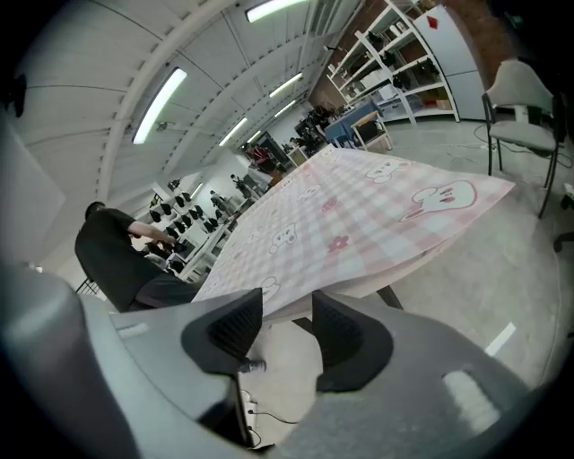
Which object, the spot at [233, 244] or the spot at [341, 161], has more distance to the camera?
The spot at [233, 244].
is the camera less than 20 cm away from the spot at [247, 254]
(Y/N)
N.
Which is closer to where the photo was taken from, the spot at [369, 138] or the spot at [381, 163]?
The spot at [381, 163].
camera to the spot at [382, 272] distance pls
11.9 cm.
